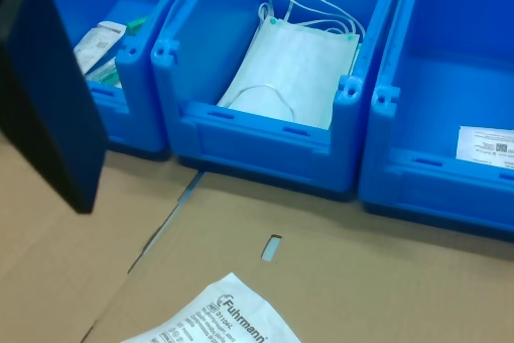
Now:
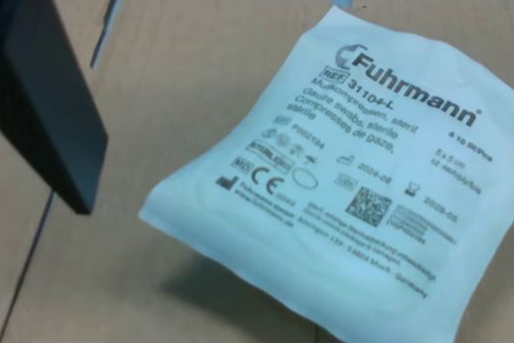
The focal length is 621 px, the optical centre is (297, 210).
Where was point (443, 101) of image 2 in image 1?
[254, 329]
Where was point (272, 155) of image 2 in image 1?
[168, 340]
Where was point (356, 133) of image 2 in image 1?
[209, 337]
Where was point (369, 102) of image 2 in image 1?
[222, 323]
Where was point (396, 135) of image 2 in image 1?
[224, 341]
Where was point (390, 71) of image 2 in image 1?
[238, 310]
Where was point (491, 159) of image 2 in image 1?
out of view
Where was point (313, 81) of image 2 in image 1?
[202, 308]
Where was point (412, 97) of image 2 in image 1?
[242, 325]
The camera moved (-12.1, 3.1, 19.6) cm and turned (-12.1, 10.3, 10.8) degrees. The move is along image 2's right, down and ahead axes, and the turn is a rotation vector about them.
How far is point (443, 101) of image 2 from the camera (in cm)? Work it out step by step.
Match in image 1: (254, 329)
Lens distortion: small
Corrected for the turn = (254, 329) rotated by (12.1, -10.3, -10.8) degrees = (153, 215)
Disparity in x = 153 - 443 = -290 px
Pixels from centre = 153 - 297 = -144 px
Depth = (focal length × move right - pixels from centre × move ahead) / disparity = (621 × (-12.1) - (-144) × 19.6) / (-290) = (-7514.1 - (-2822.4)) / (-290) = -4691.7 / (-290) = 16.2 cm
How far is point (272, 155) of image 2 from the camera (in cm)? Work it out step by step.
Match in image 1: (168, 340)
Lens distortion: small
Corrected for the turn = (168, 340) rotated by (12.1, -10.3, -10.8) degrees = (67, 244)
Disparity in x = 67 - 272 = -205 px
Pixels from centre = 67 - 297 = -230 px
Depth = (focal length × move right - pixels from centre × move ahead) / disparity = (621 × (-12.1) - (-230) × 19.6) / (-205) = (-7514.1 - (-4508)) / (-205) = -3006.1 / (-205) = 14.7 cm
